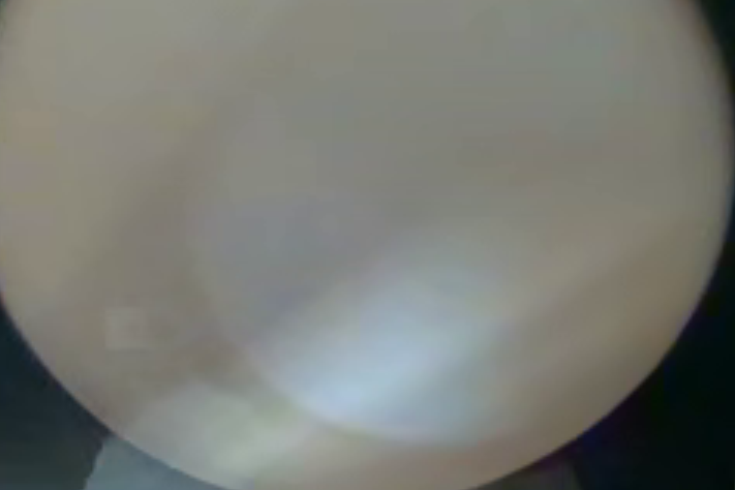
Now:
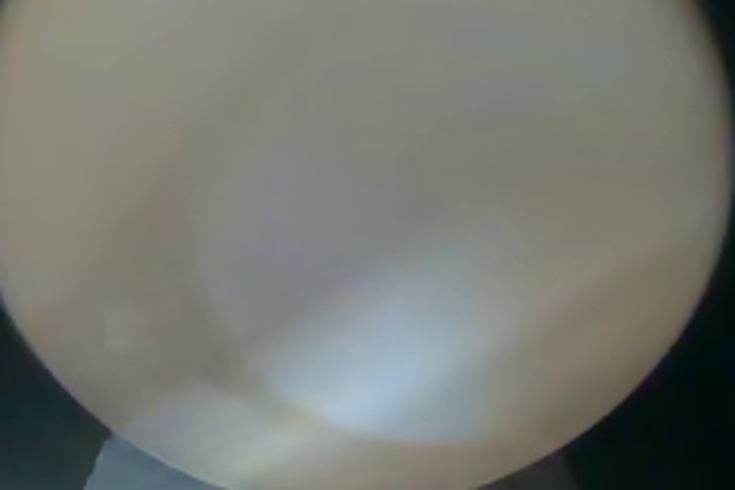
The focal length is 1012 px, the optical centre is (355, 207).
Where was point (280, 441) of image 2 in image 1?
[278, 428]
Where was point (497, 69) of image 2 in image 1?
[496, 52]
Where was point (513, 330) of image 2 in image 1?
[512, 316]
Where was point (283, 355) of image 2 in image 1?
[281, 341]
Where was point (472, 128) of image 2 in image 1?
[471, 112]
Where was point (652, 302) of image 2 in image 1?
[652, 287]
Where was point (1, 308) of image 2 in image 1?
out of view
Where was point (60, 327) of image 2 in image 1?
[56, 313]
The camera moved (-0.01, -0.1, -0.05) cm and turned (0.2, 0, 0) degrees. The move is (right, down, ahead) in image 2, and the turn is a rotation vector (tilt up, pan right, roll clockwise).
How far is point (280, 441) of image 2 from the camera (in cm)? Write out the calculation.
Match in image 1: (278, 428)
Lens distortion: small
Corrected for the turn = (278, 428) rotated by (-0.2, 0, 0) degrees = (278, 432)
Shift in y = 432 - 441 = -9 px, too small to triangulate
Depth by eye: about 8.5 cm
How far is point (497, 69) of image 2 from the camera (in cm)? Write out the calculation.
Match in image 1: (496, 52)
Lens distortion: small
Corrected for the turn = (496, 52) rotated by (-0.2, 0, 0) degrees = (496, 56)
Shift in y = 56 - 69 = -13 px
Pixels from centre = 56 - 207 = -151 px
Depth = (focal length * move down - pixels from centre * move ahead) / shift = (1012 * (-0.1) - (-151) * (-0.05)) / (-13) = (-101.2 - 7.55) / (-13) = -108.75 / (-13) = 8.4 cm
